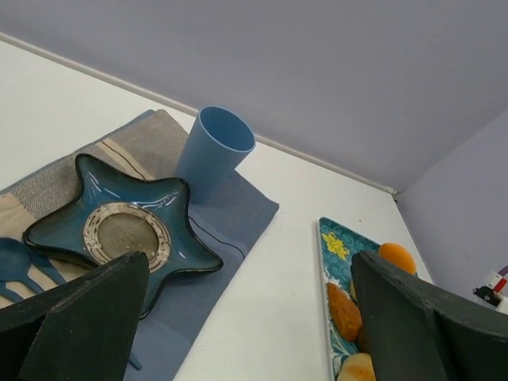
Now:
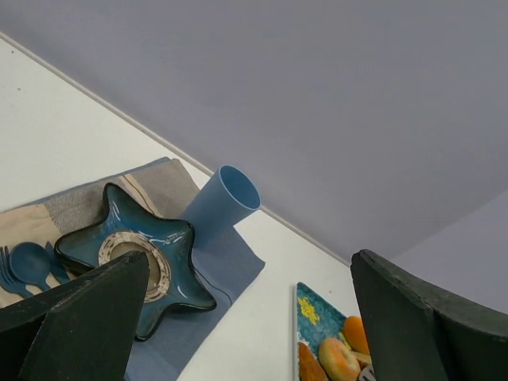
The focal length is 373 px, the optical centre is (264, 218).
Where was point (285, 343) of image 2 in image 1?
[312, 286]
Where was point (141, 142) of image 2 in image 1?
[122, 99]
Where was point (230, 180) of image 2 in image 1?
[215, 125]
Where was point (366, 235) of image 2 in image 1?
[393, 151]
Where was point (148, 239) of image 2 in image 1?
[140, 206]
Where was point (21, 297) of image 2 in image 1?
[5, 299]
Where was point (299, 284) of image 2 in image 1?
[322, 219]
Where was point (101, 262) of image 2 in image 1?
[87, 243]
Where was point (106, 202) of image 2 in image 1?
[80, 176]
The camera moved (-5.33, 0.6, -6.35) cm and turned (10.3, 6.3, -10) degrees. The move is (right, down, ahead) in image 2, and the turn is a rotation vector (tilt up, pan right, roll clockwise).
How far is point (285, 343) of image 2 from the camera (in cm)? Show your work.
In image 1: (312, 286)
Lens distortion: small
With the camera's turn undone = (312, 286) rotated by (-10.3, -6.3, 10) degrees = (253, 362)
Disparity in x = 253 - 285 = -32 px
Pixels from centre = 253 - 264 = -11 px
Depth = (focal length · move right - pixels from centre · move ahead) / disparity = (373 · (-5.33) - (-11) · (-6.35)) / (-32) = (-1988.09 - 69.85) / (-32) = -2057.94 / (-32) = 64.3 cm
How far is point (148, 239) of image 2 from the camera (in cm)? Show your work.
In image 1: (140, 206)
Lens distortion: small
With the camera's turn undone = (140, 206) rotated by (-10.3, -6.3, 10) degrees = (90, 248)
Disparity in x = 90 - 148 = -58 px
Pixels from centre = 90 - 264 = -174 px
Depth = (focal length · move right - pixels from centre · move ahead) / disparity = (373 · (-5.33) - (-174) · (-6.35)) / (-58) = (-1988.09 - 1104.9) / (-58) = -3092.99 / (-58) = 53.3 cm
